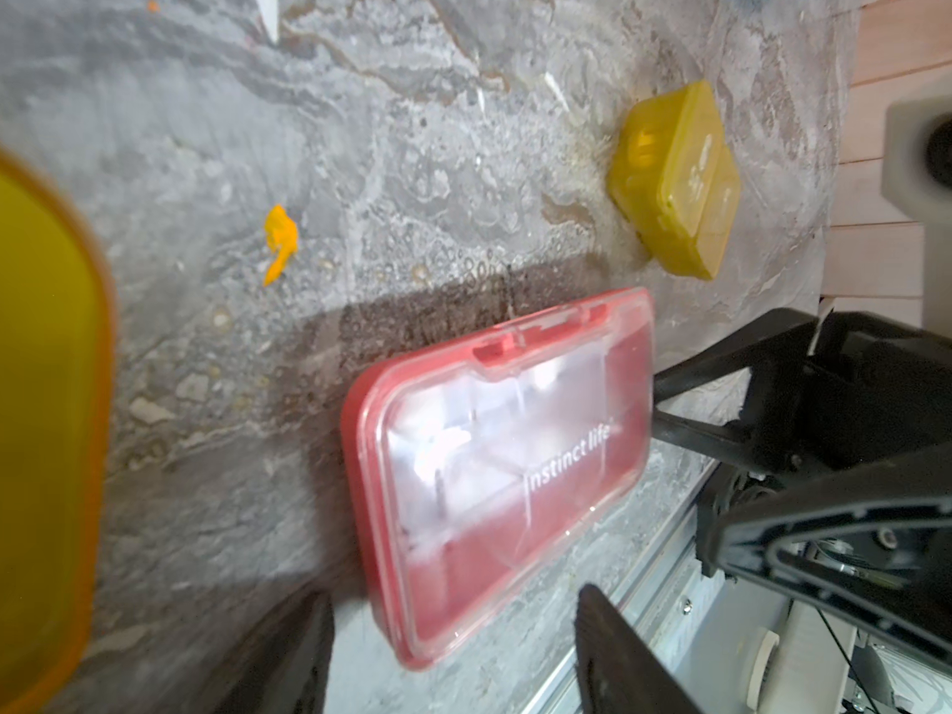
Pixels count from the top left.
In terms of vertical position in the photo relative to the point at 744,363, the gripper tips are further down.
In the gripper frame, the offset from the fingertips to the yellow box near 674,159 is 7.0 centimetres right, 8.3 centimetres up and 8.4 centimetres forward.
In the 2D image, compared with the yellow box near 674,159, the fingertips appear lower.
